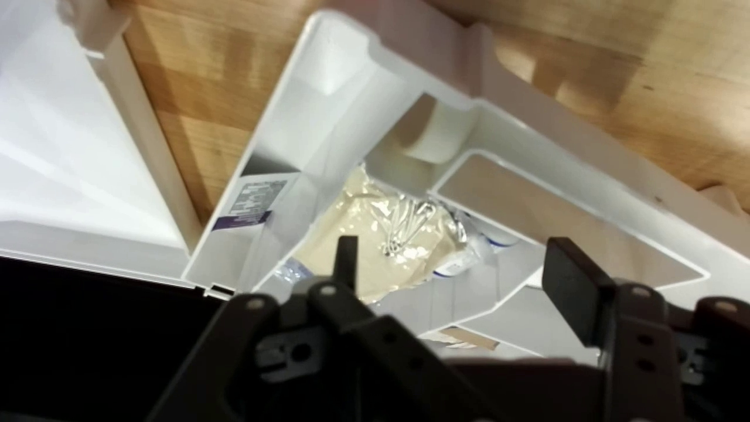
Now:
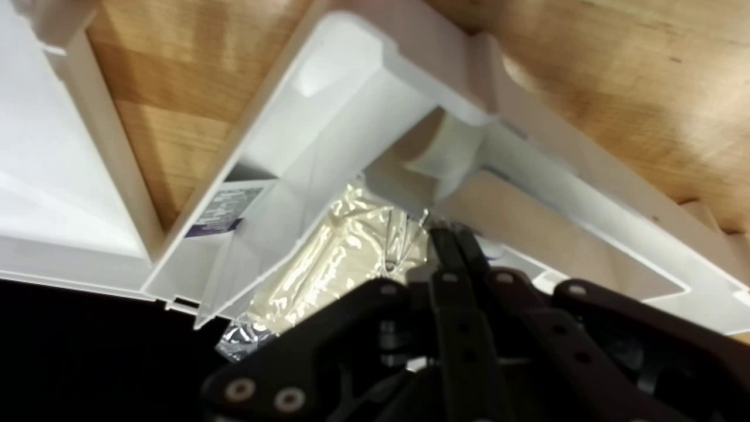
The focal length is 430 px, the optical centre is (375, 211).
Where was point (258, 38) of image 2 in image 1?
[280, 62]
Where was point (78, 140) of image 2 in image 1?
[121, 144]
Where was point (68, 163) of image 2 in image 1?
[111, 163]
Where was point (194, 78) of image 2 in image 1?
[224, 93]
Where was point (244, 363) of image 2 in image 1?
on the gripper
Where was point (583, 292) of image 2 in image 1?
on the gripper
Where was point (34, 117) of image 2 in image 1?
[85, 123]
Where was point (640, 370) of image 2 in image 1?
on the gripper
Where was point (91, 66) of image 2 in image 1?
[137, 82]
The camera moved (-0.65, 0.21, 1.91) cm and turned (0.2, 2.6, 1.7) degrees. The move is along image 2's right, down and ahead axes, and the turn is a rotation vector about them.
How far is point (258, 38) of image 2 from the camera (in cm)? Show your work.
In image 1: (280, 62)
Lens distortion: small
With the camera's turn undone = (280, 62) rotated by (-0.2, -2.6, -1.7) degrees = (255, 65)
Disparity in y = 65 - 38 = 27 px
Pixels from centre = 65 - 211 = -146 px
Depth = (focal length × move down - pixels from centre × move ahead) / disparity = (430 × 0.21 - (-146) × 1.91) / 27 = (90.3 - (-278.86)) / 27 = 369.16 / 27 = 13.7 cm
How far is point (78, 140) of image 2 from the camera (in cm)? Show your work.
In image 1: (121, 144)
Lens distortion: small
With the camera's turn undone = (121, 144) rotated by (-0.2, -2.6, -1.7) degrees = (92, 152)
Disparity in x = 92 - 78 = 14 px
Pixels from centre = 92 - 375 = -283 px
Depth = (focal length × move right - pixels from centre × move ahead) / disparity = (430 × (-0.65) - (-283) × 1.91) / 14 = (-279.5 - (-540.53)) / 14 = 261.03 / 14 = 18.6 cm
